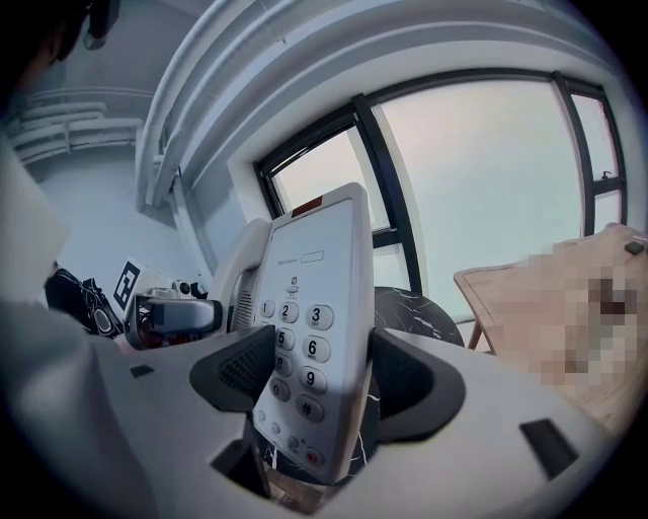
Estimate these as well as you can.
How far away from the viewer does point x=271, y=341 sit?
8.9 cm
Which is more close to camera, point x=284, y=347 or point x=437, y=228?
point x=284, y=347
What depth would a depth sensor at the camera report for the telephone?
8.7 cm
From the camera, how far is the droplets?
not in view
